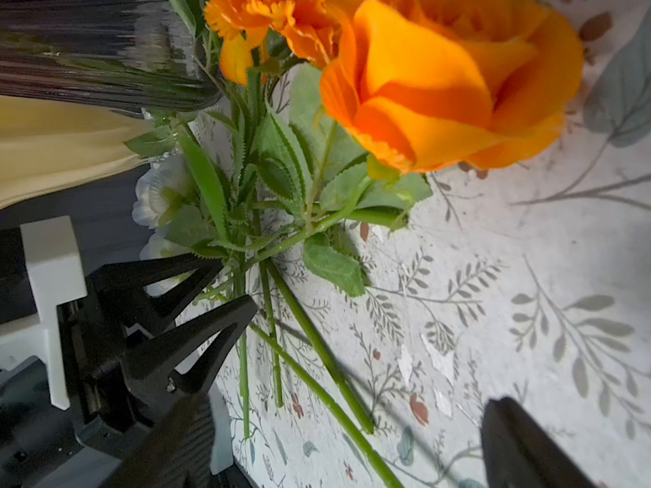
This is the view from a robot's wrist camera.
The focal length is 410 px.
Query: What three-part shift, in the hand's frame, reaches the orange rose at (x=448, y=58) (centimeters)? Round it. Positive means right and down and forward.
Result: (2, -7, 3)
